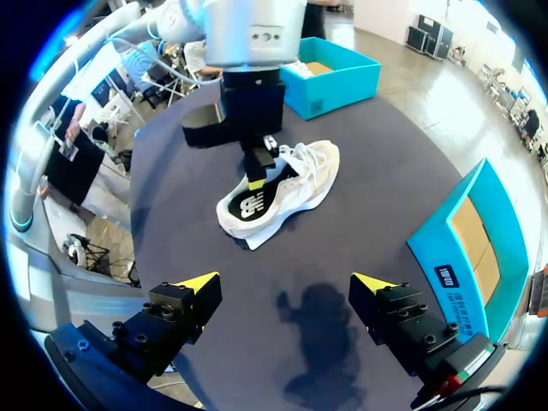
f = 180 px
<question>depth from camera for pixel column 208, row 244</question>
<answer>It's about 37.5 cm away.</answer>
<question>Could you estimate how far pixel column 209, row 208 is from the camera?</question>
<answer>It's about 40.7 cm away.</answer>
<question>Depth reading at pixel column 409, row 217?</question>
<answer>Its depth is about 33.8 cm.</answer>
<question>Say the depth of pixel column 145, row 247.</question>
<answer>Roughly 39.3 cm from the viewpoint.</answer>
